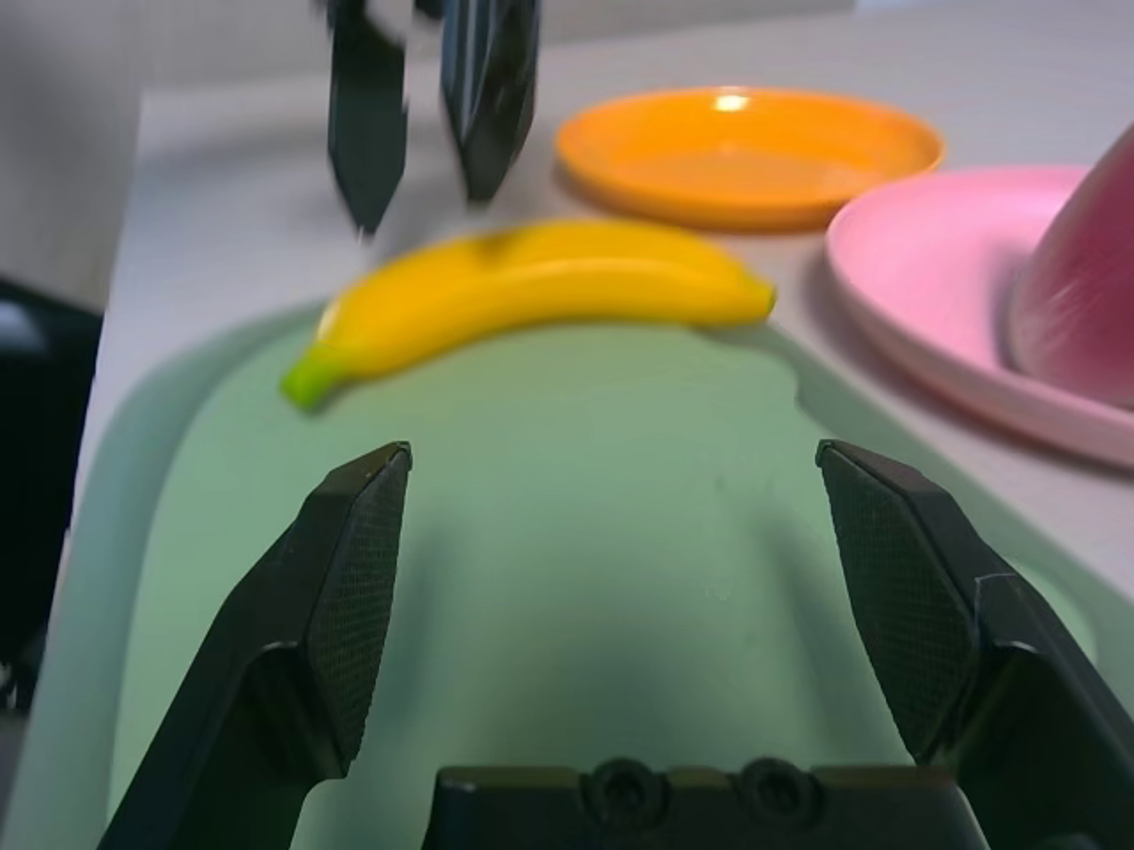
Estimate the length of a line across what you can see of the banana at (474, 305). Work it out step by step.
True size ≈ 13.9 cm
Endpoints: (315, 336), (729, 256)
Size in pixels = √((729 − 315)² + (336 − 256)²) = 422 px
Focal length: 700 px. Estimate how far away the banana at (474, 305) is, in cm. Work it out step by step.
Depth = focal length × true size / size in pixels = 700 × 13.9 / 422 = 23.1 cm
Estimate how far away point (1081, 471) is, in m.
0.176
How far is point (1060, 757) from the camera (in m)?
0.071
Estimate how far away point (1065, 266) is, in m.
0.194
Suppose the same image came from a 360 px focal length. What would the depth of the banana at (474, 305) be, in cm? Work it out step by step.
Depth = focal length × true size / size in pixels = 360 × 13.9 / 422 = 11.9 cm
